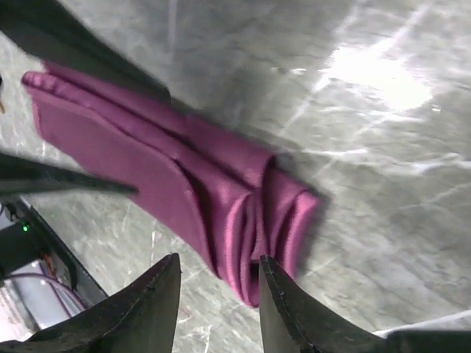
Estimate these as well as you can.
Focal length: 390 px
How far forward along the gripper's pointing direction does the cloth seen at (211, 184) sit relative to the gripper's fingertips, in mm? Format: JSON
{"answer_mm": 53}
